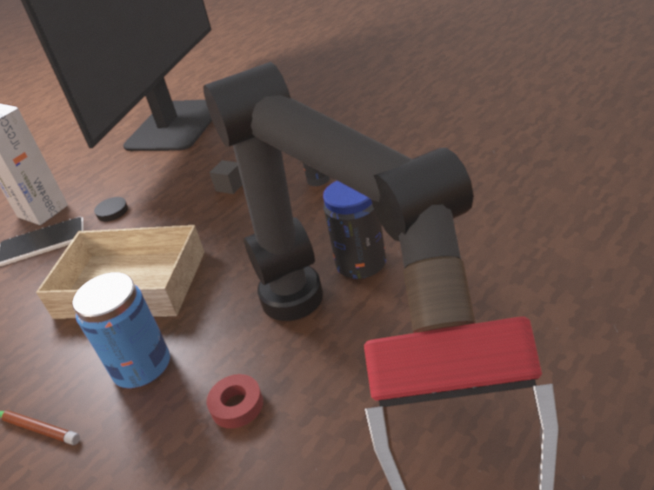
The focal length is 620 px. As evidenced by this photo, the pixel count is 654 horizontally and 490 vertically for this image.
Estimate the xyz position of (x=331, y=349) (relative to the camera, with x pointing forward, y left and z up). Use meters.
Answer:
(0.802, -0.006, -0.136)

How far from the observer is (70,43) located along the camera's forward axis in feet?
3.473

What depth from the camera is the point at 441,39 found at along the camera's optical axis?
1530mm

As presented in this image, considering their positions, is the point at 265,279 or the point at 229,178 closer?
the point at 265,279

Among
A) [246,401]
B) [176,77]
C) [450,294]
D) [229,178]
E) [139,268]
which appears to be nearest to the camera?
[450,294]

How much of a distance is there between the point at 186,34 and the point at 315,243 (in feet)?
2.362

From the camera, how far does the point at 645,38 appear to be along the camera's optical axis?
134.7 cm

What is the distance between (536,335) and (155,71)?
0.951 m

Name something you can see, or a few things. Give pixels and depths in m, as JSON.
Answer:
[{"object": "monitor", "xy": [121, 53], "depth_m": 1.192}, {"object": "phone", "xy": [38, 241], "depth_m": 1.104}, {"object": "box", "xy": [16, 163], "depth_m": 1.094}]

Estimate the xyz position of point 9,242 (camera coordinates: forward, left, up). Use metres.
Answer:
(1.116, 0.575, 0.004)

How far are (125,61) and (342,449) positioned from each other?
88.4 cm

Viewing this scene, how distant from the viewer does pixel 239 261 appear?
976 mm

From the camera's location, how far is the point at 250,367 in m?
0.801

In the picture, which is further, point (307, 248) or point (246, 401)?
point (307, 248)

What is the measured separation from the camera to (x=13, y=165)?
1.090m

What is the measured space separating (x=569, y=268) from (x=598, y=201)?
0.161 metres

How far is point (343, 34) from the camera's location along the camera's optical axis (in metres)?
1.670

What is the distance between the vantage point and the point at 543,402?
0.508 m
